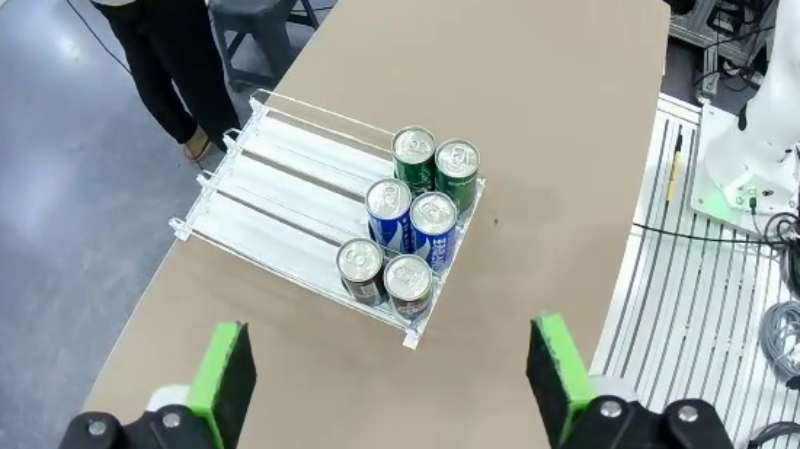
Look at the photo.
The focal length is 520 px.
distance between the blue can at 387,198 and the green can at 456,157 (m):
0.09
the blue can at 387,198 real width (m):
0.04
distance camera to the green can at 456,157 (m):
0.60
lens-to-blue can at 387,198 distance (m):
0.58
